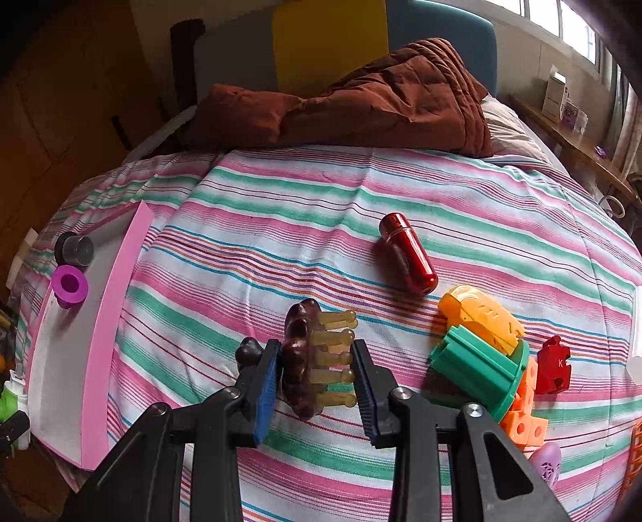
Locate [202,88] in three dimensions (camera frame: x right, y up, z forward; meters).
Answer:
(-0.464, 0.786, 0.701)

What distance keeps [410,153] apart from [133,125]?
1389mm

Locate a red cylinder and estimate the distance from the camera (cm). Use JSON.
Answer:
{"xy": [407, 253], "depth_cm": 17.3}

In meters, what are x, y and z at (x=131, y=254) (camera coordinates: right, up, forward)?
(-0.202, 0.028, 0.216)

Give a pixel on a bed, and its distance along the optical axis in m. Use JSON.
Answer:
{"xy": [305, 209], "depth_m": 0.238}

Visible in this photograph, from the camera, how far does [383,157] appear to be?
28.0 centimetres

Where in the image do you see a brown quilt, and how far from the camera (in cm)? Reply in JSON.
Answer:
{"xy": [385, 105], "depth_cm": 26.0}

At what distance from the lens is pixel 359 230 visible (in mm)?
215

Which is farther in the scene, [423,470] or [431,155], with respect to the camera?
[431,155]

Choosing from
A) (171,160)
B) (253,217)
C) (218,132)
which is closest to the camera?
(253,217)

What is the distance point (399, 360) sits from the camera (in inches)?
5.97

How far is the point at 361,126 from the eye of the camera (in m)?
0.27

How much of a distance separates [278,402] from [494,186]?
328 mm

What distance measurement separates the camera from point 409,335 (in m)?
0.16

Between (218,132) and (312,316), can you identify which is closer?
(312,316)

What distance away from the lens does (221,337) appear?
0.17m

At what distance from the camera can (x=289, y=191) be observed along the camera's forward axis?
0.841 ft

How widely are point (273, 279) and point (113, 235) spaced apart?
270 mm

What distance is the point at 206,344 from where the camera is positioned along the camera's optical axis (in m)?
0.17

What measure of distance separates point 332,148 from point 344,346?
286 mm
